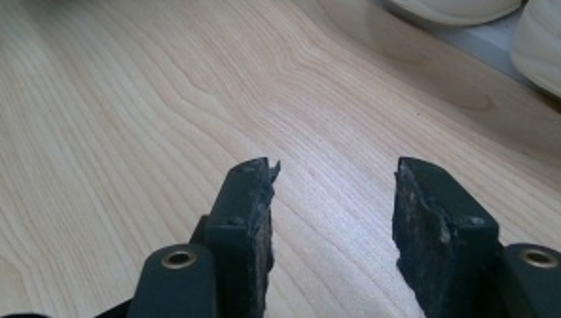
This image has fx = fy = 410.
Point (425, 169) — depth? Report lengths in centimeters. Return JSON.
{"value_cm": 9.3}
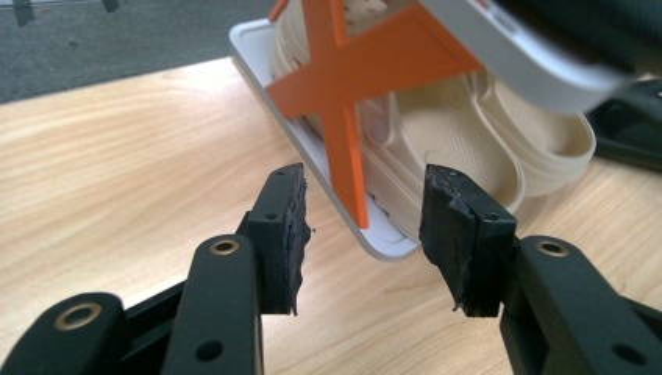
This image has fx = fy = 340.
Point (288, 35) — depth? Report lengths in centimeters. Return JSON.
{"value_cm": 27.3}
